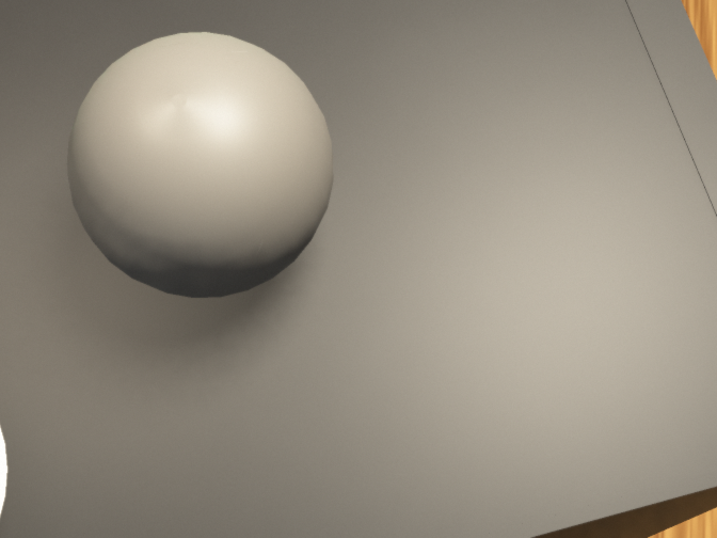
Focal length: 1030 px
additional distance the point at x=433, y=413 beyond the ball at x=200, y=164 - 4.6 centimetres
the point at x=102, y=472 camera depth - 28.5 centimetres
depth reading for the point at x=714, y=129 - 31.8 centimetres
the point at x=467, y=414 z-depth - 28.8 centimetres
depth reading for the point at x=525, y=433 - 28.6 centimetres
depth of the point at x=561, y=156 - 31.6 centimetres
